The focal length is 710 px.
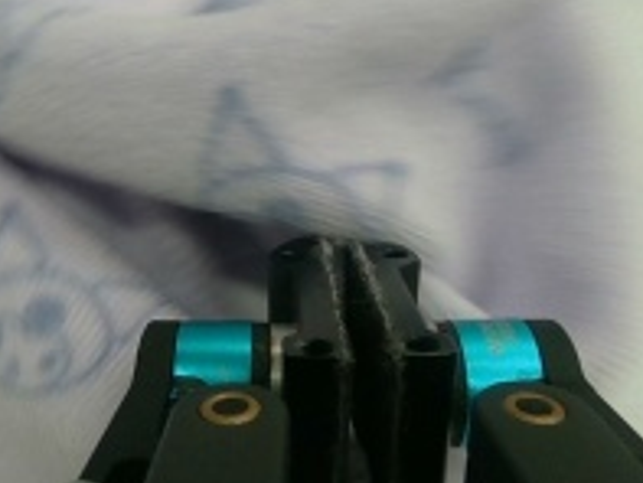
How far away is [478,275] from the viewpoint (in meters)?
0.123

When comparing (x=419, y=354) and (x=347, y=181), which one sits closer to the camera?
(x=419, y=354)

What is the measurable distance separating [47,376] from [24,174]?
0.038 m

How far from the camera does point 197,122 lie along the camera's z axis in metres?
0.118

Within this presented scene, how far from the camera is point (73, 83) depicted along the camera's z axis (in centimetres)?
11.8

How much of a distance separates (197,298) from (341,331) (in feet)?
0.113

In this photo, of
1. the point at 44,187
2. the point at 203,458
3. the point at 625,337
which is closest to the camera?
the point at 203,458

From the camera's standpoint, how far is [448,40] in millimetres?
152

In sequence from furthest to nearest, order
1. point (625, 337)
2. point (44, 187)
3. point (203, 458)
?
point (625, 337)
point (44, 187)
point (203, 458)

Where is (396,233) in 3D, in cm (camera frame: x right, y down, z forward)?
(1.2, -0.1, 11.4)

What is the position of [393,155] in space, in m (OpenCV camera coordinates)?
(0.013, -0.016, 0.135)

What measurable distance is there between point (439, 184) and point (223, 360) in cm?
6.9

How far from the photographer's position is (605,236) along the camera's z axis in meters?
0.149

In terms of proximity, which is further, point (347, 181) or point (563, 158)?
point (563, 158)

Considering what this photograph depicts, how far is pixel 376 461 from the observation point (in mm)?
79

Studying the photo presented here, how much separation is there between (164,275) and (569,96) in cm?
10.3

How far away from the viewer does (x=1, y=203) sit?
4.22 inches

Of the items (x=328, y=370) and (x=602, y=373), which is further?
(x=602, y=373)

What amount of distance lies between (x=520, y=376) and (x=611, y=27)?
0.141 meters

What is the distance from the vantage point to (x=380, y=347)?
7.9 cm

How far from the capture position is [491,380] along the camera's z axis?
0.261 ft

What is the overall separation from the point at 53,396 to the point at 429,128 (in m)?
0.088

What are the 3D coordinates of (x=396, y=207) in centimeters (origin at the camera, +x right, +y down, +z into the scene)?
(1.2, -0.6, 12.2)
